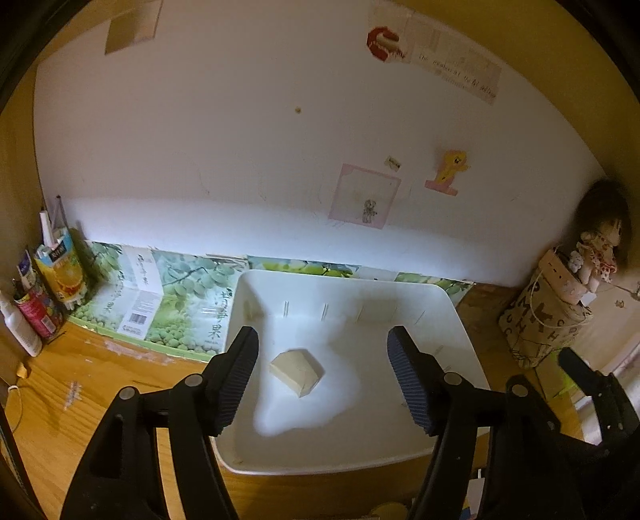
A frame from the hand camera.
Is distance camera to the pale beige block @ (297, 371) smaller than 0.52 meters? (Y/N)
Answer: Y
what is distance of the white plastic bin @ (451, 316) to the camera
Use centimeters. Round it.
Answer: 33
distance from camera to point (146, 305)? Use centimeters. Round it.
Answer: 33
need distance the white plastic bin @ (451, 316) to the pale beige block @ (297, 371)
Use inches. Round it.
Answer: 9
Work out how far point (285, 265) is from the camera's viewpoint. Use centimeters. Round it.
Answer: 33
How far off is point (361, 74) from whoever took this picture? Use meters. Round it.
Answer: 0.18
